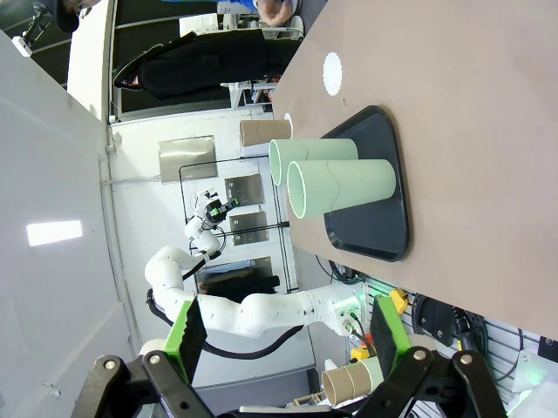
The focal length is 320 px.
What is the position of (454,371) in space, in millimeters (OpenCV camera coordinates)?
(61, 54, 90)

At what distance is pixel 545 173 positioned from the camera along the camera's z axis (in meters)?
0.223

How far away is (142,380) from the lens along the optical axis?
90 mm

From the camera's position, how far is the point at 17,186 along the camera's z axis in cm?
179.1

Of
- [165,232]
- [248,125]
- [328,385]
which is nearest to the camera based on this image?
[328,385]

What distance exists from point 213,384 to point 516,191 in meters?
4.956

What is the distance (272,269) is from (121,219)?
217.1cm

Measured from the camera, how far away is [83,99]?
3.427m

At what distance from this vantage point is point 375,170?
0.474 m

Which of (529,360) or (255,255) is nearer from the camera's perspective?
(529,360)

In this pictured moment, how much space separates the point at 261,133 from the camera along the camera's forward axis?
95.9 centimetres

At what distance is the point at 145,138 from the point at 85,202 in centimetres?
135.9

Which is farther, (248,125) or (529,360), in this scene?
(248,125)

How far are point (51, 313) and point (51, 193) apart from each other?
41.47 inches

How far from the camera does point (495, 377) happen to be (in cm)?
43.7

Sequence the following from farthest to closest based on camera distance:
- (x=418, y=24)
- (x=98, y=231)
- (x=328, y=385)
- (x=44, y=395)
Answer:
(x=98, y=231) → (x=44, y=395) → (x=328, y=385) → (x=418, y=24)

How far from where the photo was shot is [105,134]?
12.690ft

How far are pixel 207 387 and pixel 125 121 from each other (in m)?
4.130

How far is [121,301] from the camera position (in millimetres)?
3777

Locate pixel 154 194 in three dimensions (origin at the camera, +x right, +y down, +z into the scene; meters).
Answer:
(-1.704, -0.293, 4.042)

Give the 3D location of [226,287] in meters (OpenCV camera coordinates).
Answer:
(-0.666, 0.864, 3.739)

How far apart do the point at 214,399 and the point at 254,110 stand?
439.2 cm
